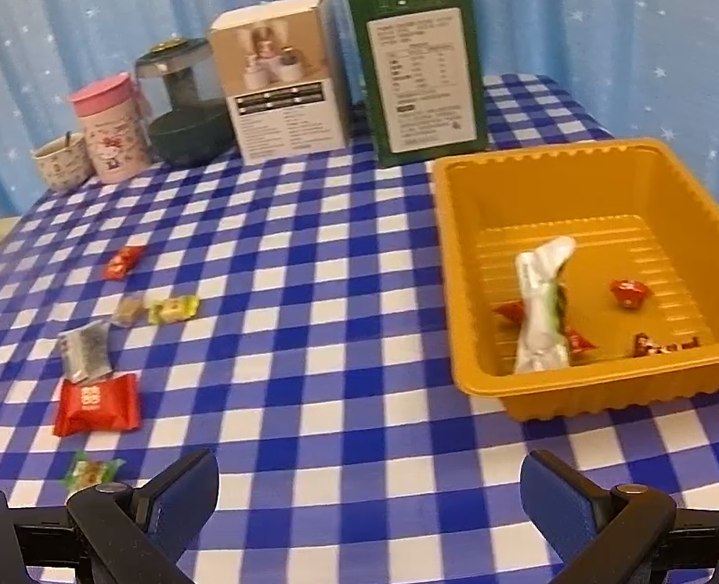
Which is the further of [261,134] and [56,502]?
[261,134]

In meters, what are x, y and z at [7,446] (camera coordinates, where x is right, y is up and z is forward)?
(-0.285, -0.121, 0.400)

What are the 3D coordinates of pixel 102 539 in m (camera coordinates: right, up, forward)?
(-0.037, -0.035, 0.072)

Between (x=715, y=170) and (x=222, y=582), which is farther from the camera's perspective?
(x=715, y=170)

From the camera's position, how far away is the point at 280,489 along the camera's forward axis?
1.099 feet

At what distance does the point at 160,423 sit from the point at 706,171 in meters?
0.93

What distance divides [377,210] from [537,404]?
0.966 feet

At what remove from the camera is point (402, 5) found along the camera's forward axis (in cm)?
52.9

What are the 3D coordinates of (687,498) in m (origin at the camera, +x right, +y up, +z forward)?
(0.180, -0.112, 0.272)

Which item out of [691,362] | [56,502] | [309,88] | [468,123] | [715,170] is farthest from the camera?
[715,170]

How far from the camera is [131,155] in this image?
0.77 meters

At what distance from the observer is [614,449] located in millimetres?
309

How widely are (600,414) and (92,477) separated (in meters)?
0.33

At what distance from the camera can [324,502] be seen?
323mm

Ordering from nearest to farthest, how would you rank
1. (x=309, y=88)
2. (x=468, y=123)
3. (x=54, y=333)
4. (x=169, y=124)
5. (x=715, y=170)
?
(x=54, y=333) → (x=468, y=123) → (x=309, y=88) → (x=169, y=124) → (x=715, y=170)

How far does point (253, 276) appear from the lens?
51.5 cm

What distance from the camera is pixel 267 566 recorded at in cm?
29.4

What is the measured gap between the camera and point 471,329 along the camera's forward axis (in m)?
0.33

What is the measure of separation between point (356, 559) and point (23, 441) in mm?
290

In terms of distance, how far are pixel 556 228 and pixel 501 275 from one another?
0.08m

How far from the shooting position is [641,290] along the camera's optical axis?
1.254ft

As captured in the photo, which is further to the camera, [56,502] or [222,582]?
[56,502]

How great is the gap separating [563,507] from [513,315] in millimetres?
297
